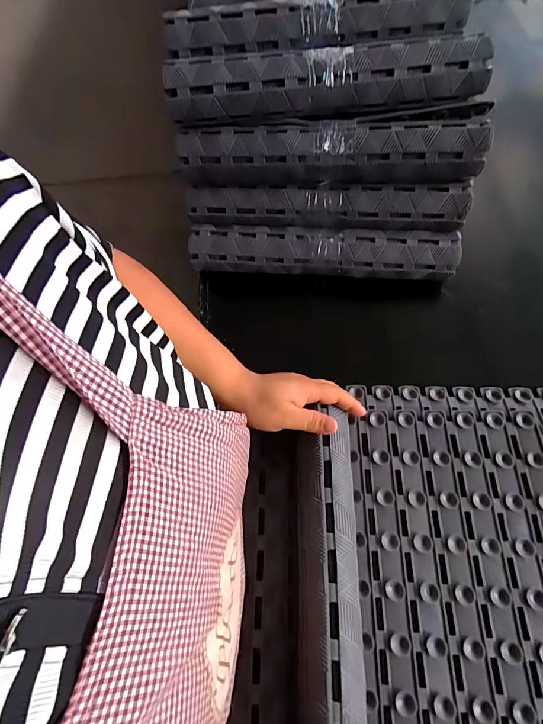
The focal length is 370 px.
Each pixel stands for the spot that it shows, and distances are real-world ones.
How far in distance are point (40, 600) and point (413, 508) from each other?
1.278ft

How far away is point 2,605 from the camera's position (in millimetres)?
133

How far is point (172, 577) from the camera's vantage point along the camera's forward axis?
20.3cm

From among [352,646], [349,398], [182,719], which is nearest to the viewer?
[182,719]

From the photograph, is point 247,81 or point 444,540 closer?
point 444,540

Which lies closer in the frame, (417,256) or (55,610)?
(55,610)

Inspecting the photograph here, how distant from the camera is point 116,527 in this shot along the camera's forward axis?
182mm

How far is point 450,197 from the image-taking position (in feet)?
1.67

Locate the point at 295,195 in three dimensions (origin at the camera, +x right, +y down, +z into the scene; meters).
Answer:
(0.034, -0.242, 0.535)

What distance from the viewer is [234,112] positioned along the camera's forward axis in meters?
0.47

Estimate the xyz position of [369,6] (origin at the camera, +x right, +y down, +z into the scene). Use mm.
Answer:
(123, -453, 472)

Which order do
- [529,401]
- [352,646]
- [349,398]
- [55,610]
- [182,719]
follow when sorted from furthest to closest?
1. [529,401]
2. [349,398]
3. [352,646]
4. [182,719]
5. [55,610]

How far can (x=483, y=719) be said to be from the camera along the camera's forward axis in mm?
358

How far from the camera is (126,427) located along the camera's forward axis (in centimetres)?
20.0

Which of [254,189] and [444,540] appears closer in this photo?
[444,540]

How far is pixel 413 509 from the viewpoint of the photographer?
0.43m

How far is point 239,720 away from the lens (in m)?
0.35

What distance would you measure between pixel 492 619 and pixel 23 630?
0.24 metres

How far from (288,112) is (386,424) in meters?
0.42

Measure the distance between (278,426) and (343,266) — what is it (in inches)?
11.19

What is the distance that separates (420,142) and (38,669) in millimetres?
579

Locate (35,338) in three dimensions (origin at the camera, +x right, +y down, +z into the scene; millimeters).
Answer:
(-111, -11, 167)

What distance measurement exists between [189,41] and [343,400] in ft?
1.66
